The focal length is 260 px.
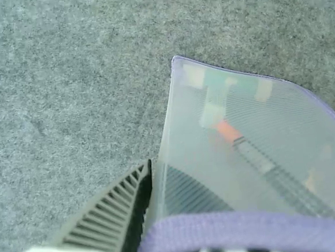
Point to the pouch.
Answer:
(249, 137)

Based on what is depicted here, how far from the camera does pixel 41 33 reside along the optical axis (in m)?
0.252

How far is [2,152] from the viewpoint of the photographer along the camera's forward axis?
24.7 centimetres

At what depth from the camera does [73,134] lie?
0.822ft

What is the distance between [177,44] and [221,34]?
0.044 meters

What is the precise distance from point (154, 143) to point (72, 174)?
8.3cm

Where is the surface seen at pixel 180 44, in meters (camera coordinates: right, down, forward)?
(0.013, -0.080, 0.257)

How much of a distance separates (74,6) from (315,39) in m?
0.241

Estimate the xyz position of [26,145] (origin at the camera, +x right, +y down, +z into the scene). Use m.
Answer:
(-0.132, 0.018, 0.248)

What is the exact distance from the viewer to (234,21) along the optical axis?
260mm

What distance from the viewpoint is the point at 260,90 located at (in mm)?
247

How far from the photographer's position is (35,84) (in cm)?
25.1

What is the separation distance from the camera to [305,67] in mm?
261

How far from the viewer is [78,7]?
10.03 inches

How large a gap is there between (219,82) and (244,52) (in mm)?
45
